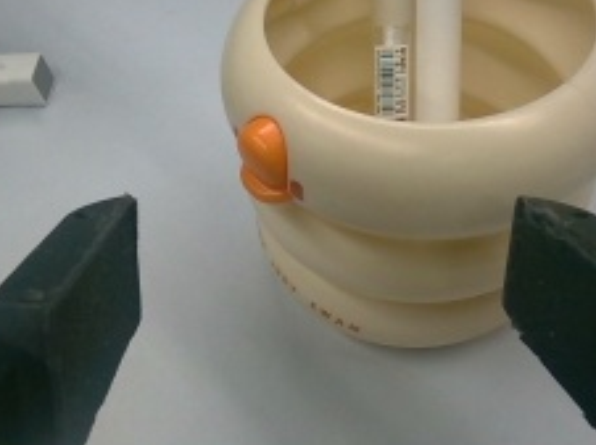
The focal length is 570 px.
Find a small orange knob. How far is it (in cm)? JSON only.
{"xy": [262, 146], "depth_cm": 12.7}
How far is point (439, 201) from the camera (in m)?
0.12
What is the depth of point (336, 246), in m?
0.14
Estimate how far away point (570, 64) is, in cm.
15.2
